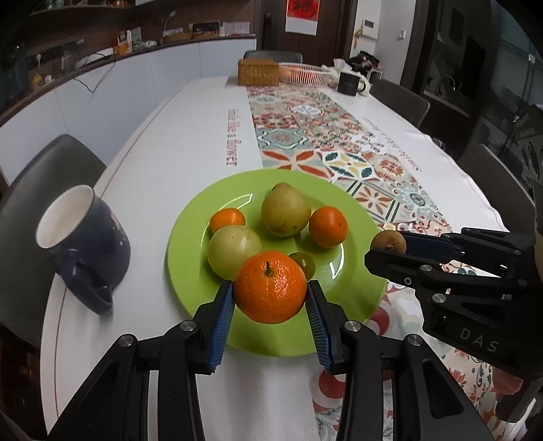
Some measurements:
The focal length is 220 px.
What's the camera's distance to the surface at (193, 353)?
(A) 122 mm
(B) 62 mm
B
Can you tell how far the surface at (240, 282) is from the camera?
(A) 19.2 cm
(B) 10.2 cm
B
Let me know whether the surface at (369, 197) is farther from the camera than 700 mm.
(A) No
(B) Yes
A
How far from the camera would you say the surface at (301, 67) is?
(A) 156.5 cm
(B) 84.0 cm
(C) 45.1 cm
B
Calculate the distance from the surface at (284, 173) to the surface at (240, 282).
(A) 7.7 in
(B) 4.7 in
A
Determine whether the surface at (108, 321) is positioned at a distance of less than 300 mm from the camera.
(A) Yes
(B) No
A
